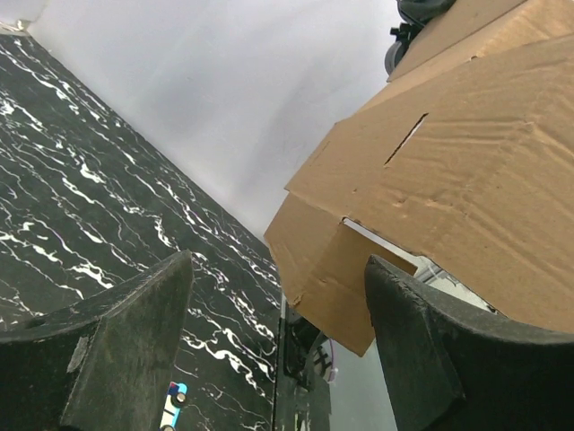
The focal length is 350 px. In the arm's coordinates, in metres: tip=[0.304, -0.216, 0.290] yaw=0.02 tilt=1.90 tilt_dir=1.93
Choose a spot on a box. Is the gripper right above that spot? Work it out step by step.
Box: at (453, 165)
Spot straight below the gripper: below the image
Gap right in the image ≈ 0.015 m
Gap up in the image ≈ -0.004 m
Image right, in the arm's axes = (cos(yaw), sin(yaw)) = (cos(0.02), sin(0.02)) = (1.000, 0.020)
Image up, in the arm's axes = (-sin(yaw), cos(yaw)) = (-0.020, 1.000)
Move = gap right × image right + gap up × image up = 0.015 × (1.000, 0.020) + (-0.004) × (-0.020, 1.000) = (0.015, -0.004) m
Target = tip + move = (0.304, -0.216) + (0.015, -0.004) = (0.319, -0.220) m
Distance to move = √(0.015² + (-0.004)²) = 0.016 m
Lined up (within 0.02 m)? 0.016 < 0.02, so yes
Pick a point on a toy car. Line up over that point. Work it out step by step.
Toy car: at (176, 399)
Spot straight below the gripper: below the image
Gap right in the image ≈ 0.095 m
Gap up in the image ≈ 0.133 m
Image right, in the arm's axes = (cos(yaw), sin(yaw)) = (cos(0.02), sin(0.02)) = (1.000, 0.020)
Image up, in the arm's axes = (-sin(yaw), cos(yaw)) = (-0.020, 1.000)
Move = gap right × image right + gap up × image up = 0.095 × (1.000, 0.020) + 0.133 × (-0.020, 1.000) = (0.092, 0.135) m
Target = tip + move = (0.304, -0.216) + (0.092, 0.135) = (0.396, -0.081) m
Distance to move = √(0.092² + 0.135²) = 0.163 m
Lined up already (within 0.02 m)? 0.163 ≥ 0.02, so no
